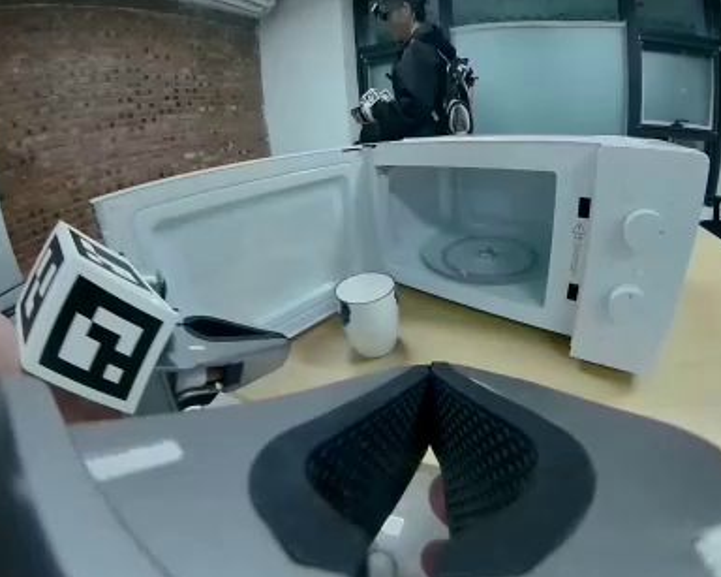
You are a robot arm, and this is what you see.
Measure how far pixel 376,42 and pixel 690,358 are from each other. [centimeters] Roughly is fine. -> 325 cm
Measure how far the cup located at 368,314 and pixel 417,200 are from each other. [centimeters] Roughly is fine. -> 31 cm
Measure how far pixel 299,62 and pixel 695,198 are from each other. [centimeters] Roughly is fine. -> 338 cm
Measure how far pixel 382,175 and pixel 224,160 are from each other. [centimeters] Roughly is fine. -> 301 cm
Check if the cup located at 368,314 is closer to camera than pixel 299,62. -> yes
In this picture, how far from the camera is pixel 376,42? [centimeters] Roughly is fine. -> 222 cm
